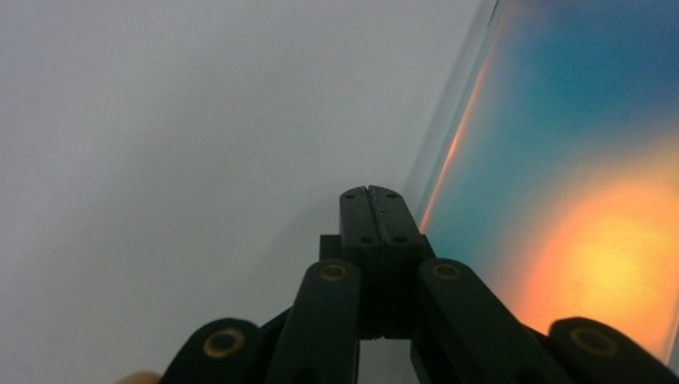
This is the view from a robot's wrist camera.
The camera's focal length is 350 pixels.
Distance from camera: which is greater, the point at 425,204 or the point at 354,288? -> The point at 425,204, it's more distant.
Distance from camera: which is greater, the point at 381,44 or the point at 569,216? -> The point at 381,44, it's more distant.
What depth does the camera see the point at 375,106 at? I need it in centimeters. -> The depth is 12.7cm.
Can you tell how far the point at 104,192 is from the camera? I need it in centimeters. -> Estimated at 13.0cm.
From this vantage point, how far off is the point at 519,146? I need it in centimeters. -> About 11.7cm.
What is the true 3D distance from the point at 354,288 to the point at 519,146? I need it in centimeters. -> It comes to 8.4cm.
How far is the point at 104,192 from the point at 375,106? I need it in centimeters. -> approx 10.6cm
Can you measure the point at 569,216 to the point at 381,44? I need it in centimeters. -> roughly 8.9cm
